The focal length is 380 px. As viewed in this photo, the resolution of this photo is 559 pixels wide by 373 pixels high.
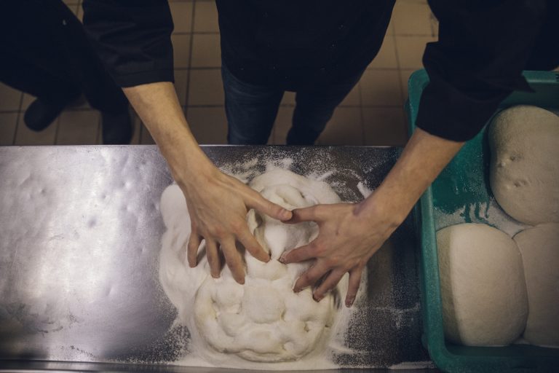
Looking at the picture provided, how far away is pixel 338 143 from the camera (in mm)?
1808

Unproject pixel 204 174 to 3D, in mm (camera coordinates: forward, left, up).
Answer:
(710, 142, 23)

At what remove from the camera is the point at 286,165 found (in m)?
0.96

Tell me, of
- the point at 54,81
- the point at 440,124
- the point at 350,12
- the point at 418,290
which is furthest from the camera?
the point at 54,81

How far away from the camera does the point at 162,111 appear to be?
71 cm

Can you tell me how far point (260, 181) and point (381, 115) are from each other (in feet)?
3.73

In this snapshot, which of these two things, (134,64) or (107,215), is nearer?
(134,64)

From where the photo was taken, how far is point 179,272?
0.87 meters

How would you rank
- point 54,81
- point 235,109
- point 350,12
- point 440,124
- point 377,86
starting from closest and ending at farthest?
point 440,124 < point 350,12 < point 235,109 < point 54,81 < point 377,86

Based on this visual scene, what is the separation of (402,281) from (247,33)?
67 cm

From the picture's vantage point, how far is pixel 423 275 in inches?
31.1

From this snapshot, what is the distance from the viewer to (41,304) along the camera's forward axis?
0.87 m

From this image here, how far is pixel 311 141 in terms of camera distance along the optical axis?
4.90 ft

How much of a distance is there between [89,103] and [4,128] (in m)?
0.50

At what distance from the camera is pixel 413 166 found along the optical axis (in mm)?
665

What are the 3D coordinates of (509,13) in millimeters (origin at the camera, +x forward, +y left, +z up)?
(514, -315, 237)

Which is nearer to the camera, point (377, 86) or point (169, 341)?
point (169, 341)

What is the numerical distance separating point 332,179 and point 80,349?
71 cm

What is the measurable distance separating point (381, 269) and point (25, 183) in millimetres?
922

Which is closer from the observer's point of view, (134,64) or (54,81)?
(134,64)

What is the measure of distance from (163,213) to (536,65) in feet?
4.06

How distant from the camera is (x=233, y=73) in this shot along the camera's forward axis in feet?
3.24

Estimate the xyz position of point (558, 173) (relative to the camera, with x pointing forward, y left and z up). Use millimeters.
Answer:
(909, -675, 33)
